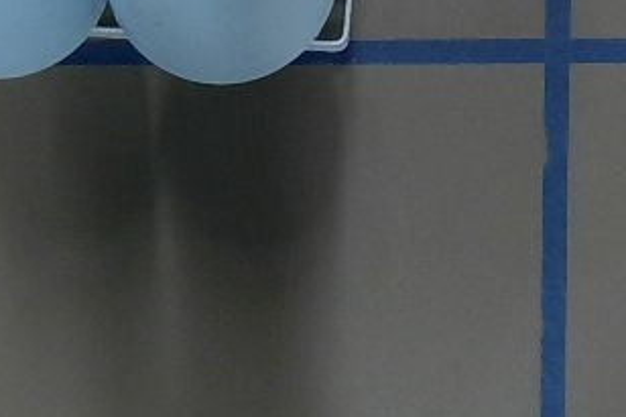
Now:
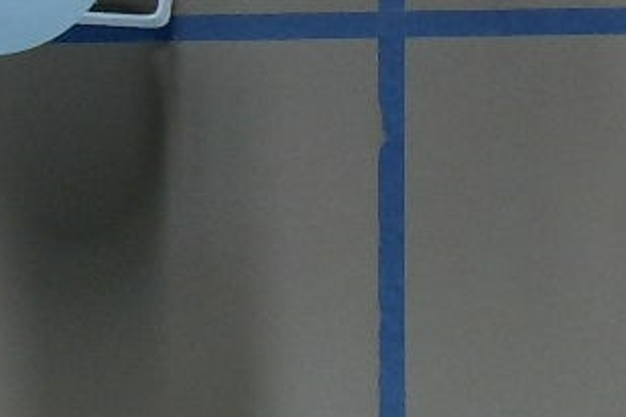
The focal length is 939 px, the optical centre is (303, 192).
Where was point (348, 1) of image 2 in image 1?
[517, 28]
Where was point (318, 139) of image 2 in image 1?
[485, 157]
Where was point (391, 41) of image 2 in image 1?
[556, 67]
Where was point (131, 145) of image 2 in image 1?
[309, 160]
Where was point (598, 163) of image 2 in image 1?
out of view
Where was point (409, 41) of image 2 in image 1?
[573, 67]
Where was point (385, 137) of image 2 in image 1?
[549, 156]
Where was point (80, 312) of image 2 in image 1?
[260, 314]
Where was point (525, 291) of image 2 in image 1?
out of view
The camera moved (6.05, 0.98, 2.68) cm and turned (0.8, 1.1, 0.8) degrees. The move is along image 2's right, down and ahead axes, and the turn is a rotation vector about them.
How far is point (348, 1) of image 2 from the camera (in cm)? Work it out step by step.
Match in image 1: (517, 28)
Lens distortion: small
Corrected for the turn = (517, 28) rotated by (-0.8, -1.1, -0.8) degrees = (495, 39)
Parallax in x = 495 - 348 = 147 px
Pixels from centre = 495 - 303 = 192 px
Depth = (focal length * move right - pixels from centre * move ahead) / parallax = (939 * 6.05 - 192 * 2.68) / 147 = (5680.95 - 514.56) / 147 = 5166.39 / 147 = 35.1 cm
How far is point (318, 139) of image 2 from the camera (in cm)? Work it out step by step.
Match in image 1: (485, 157)
Lens distortion: small
Corrected for the turn = (485, 157) rotated by (-0.8, -1.1, -0.8) degrees = (466, 168)
Parallax in x = 466 - 318 = 148 px
Pixels from centre = 466 - 303 = 163 px
Depth = (focal length * move right - pixels from centre * move ahead) / parallax = (939 * 6.05 - 163 * 2.68) / 148 = (5680.95 - 436.84) / 148 = 5244.11 / 148 = 35.4 cm
